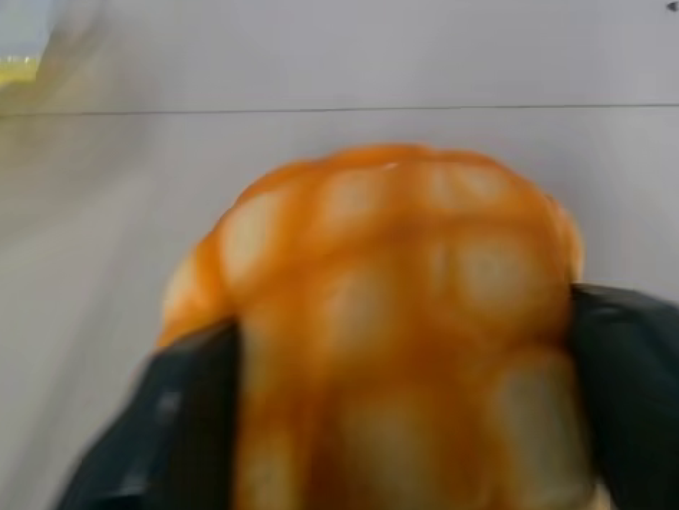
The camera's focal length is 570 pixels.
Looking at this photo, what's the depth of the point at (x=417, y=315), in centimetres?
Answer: 7.9
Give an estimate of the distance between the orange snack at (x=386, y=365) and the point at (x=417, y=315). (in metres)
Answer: 0.008
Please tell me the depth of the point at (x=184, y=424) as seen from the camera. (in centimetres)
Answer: 6.9
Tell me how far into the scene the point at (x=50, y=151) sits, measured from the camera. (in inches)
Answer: 6.1
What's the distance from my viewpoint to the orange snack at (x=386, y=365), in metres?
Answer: 0.078
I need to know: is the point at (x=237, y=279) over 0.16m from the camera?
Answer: no
